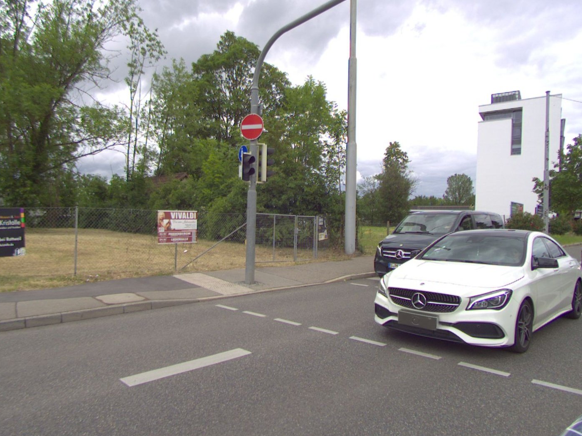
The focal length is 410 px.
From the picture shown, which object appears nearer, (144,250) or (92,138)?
(144,250)

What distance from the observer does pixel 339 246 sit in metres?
16.2

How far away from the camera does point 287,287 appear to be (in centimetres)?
951

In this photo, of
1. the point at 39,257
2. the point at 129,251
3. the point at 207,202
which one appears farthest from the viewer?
the point at 207,202

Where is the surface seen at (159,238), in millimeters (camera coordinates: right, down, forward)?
(-3384, 523, 10316)

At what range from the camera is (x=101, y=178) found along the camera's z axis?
3180cm

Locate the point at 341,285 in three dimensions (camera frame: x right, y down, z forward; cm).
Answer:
(120, 156, 1010)

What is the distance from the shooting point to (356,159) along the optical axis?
15.9m

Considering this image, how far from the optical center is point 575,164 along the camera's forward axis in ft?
126

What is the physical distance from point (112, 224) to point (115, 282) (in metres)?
18.5

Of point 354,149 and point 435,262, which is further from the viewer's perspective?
point 354,149

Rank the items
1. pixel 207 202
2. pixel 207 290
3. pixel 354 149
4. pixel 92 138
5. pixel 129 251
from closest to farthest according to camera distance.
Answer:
1. pixel 207 290
2. pixel 129 251
3. pixel 354 149
4. pixel 207 202
5. pixel 92 138

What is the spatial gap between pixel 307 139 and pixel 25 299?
12485 mm

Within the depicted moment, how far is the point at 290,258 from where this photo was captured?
47.3 ft

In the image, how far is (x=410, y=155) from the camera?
7607 centimetres

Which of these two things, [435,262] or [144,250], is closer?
[435,262]

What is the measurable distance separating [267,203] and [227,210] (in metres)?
3.09

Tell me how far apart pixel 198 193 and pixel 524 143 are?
265 feet

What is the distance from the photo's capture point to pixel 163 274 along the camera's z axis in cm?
976

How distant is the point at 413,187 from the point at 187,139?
5184 cm

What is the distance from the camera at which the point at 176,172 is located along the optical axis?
28.6 meters

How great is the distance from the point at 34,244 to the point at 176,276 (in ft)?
28.3

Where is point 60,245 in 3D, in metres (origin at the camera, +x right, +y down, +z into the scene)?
(-8.60, 0.98, 14.60)
